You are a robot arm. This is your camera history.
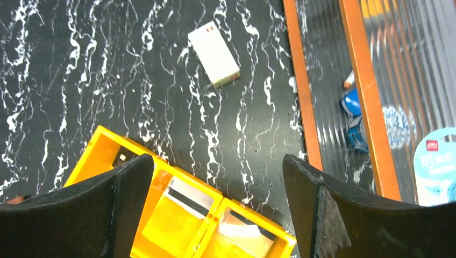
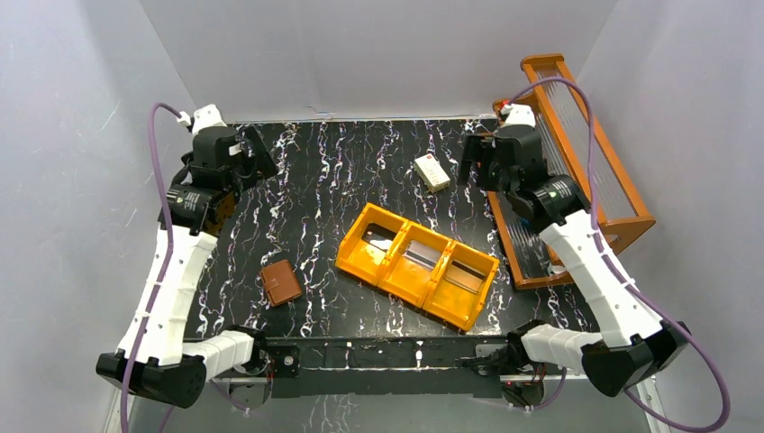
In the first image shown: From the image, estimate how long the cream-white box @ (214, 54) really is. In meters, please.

approx. 0.117 m

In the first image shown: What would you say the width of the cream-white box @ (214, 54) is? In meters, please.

approx. 0.056 m

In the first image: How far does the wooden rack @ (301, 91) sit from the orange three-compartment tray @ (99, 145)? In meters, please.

approx. 0.362 m

